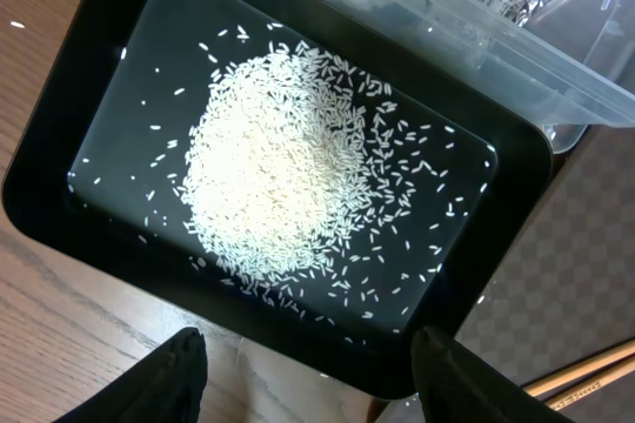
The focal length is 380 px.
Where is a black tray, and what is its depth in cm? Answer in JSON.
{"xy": [85, 222], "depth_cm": 24.8}
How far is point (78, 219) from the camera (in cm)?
24.7
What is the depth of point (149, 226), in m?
0.253
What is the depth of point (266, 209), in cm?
25.4
